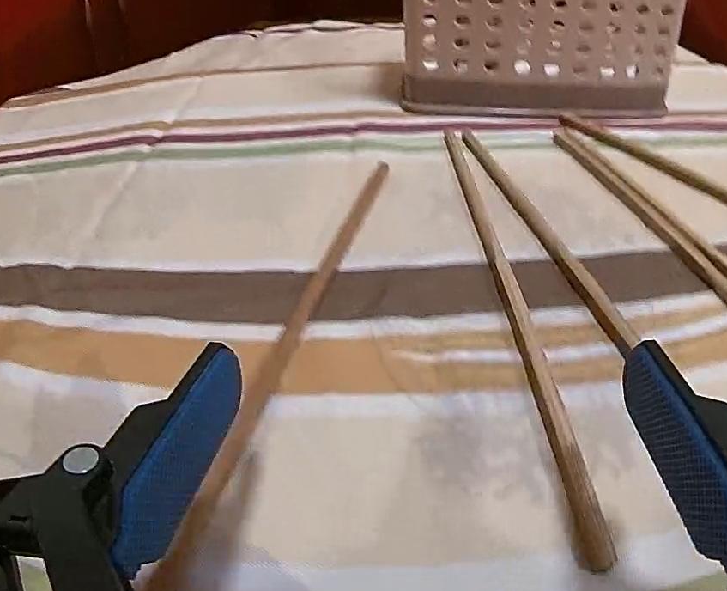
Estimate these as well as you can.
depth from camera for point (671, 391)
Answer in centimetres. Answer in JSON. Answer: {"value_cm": 8.8}
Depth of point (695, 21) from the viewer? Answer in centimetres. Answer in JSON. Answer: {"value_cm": 54.3}
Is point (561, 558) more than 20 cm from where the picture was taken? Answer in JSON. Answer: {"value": false}
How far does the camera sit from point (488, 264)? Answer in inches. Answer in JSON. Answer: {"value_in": 8.4}
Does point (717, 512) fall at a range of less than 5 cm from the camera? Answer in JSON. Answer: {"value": false}
